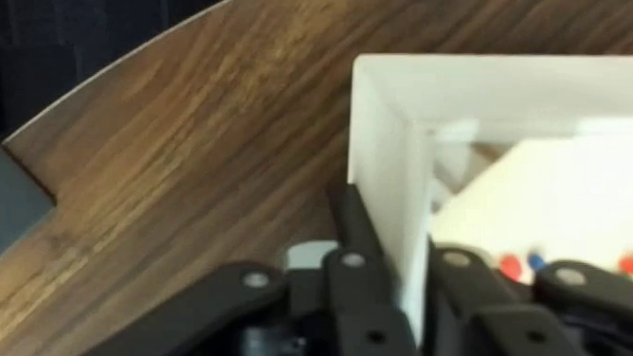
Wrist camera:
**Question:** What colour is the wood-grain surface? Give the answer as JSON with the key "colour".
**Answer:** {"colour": "brown"}

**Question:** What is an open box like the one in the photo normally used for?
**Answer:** Holding or storing things

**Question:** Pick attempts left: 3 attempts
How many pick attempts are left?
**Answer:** 3 attempts

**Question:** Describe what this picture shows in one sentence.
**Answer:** A black gripper is at the edge of a white open box that has a pale item with small coloured spots inside, on a brown wood-grain surface.

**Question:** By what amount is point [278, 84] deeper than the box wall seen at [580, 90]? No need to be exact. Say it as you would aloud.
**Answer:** seventy millimetres

